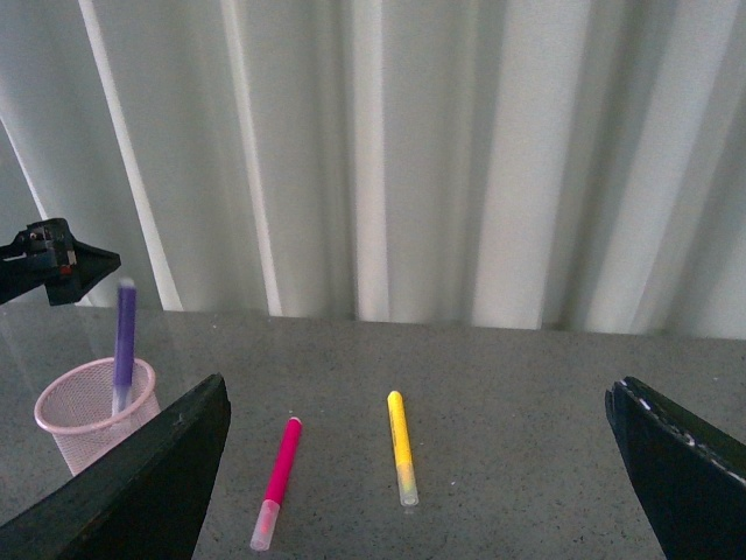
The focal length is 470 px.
Query: Relative to the gripper's current aim, how far over and up or down is the cup @ <74, 407>?
Result: left by 25.7 cm, down by 20.9 cm
Query: Is the purple pen @ <128, 294> within a radius of 30 cm around the gripper fingertips? (Y/N)
Result: N
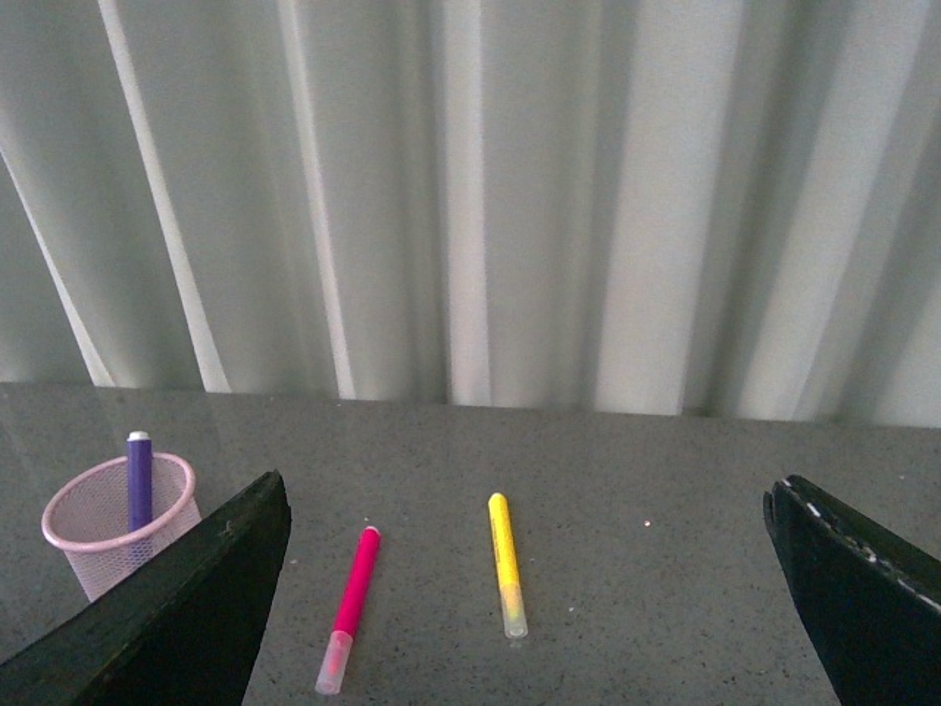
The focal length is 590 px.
Query: Is the purple pen @ <138, 441> within a radius of 30 cm around the gripper fingertips? (Y/N)
Result: N
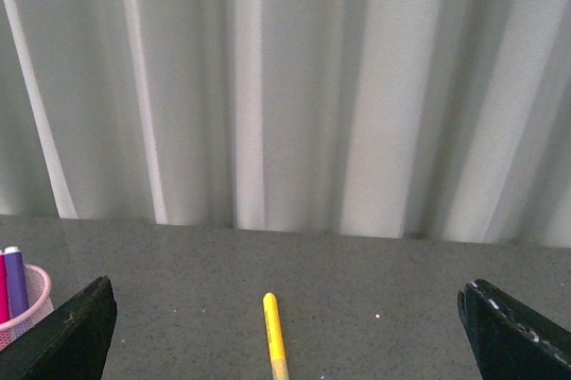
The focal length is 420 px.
Query: Is the purple pen @ <14, 255> within a radius of 60 cm around the gripper fingertips? (Y/N)
Result: Y
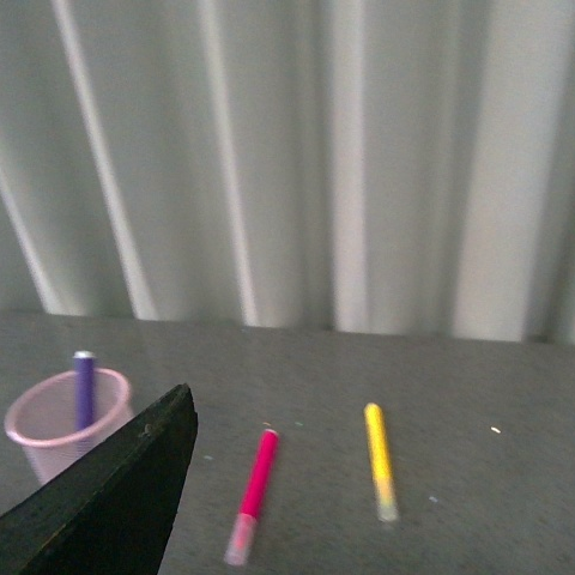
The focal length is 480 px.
Query: Is the purple pen @ <83, 358> within a radius of 50 cm around the gripper fingertips? (Y/N)
Result: Y
